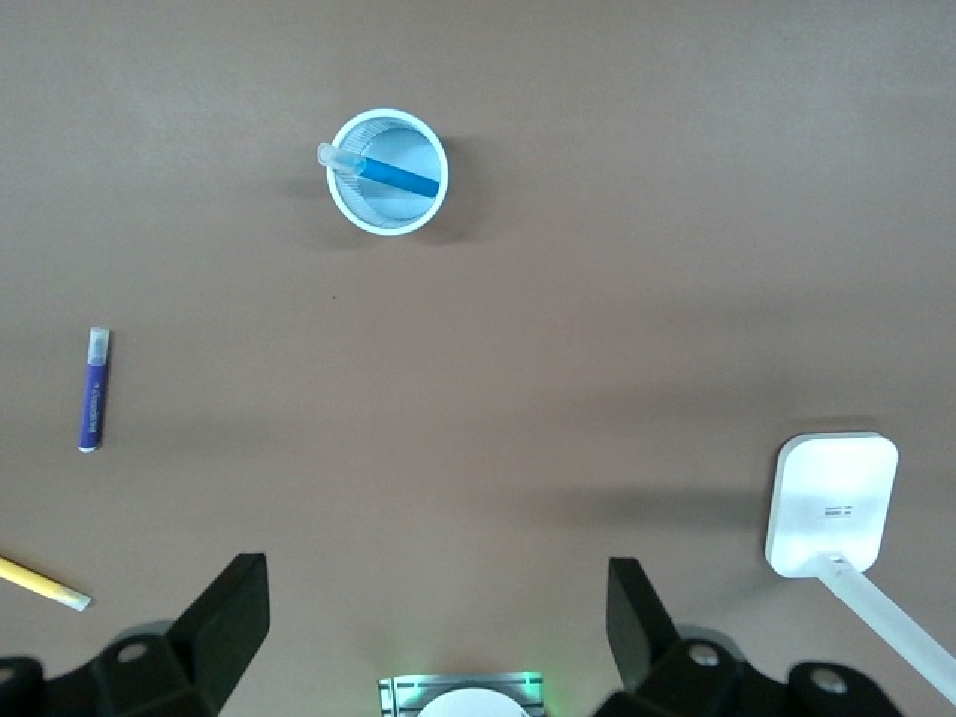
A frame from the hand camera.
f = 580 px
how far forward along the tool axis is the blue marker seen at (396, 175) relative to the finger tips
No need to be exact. approx. 0.32 m
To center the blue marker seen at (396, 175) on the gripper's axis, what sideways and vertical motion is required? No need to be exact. 0.05 m left; 0.17 m up
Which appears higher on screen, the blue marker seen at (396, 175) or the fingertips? the blue marker seen at (396, 175)
